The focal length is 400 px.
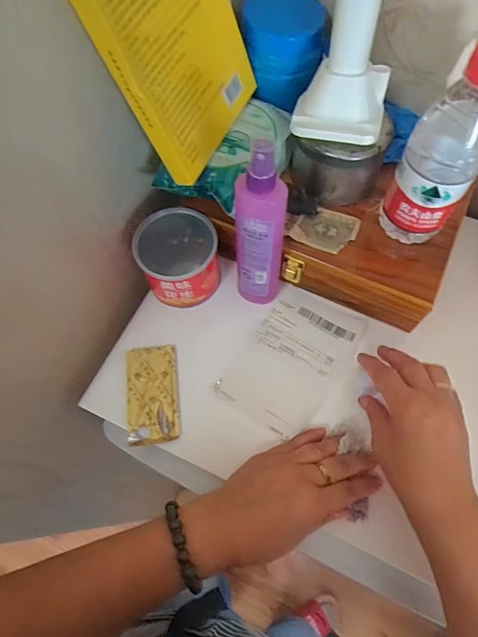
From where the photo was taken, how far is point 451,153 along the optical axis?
30.8 centimetres

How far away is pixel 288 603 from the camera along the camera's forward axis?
1.113 meters

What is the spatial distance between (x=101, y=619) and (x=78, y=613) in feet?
0.054

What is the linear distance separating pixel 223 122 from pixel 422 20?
211 millimetres

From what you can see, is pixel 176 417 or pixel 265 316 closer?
pixel 176 417

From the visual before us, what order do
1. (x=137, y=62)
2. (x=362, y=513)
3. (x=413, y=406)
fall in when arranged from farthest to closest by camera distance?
(x=362, y=513) → (x=413, y=406) → (x=137, y=62)

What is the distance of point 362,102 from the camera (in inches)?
14.20

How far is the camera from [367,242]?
0.401 metres

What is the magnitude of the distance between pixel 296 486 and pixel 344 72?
0.362 metres

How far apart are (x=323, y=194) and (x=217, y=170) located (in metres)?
0.117

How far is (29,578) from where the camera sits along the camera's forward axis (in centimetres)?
29.8

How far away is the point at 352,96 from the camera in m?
0.359

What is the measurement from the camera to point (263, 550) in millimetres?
316

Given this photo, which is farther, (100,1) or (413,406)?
(413,406)

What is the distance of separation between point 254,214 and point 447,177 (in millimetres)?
157

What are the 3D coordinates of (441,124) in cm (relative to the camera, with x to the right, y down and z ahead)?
(15.5, -14.8, 30.4)

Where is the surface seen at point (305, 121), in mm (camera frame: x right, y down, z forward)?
(61, -180, 364)

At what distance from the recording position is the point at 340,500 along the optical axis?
0.340 metres

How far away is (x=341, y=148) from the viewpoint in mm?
369

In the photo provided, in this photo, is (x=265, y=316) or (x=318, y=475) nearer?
(x=318, y=475)

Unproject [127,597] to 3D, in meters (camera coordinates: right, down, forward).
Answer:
(-0.082, 0.205, 0.292)

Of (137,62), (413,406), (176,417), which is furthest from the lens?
(176,417)

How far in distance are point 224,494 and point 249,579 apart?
43.18 inches
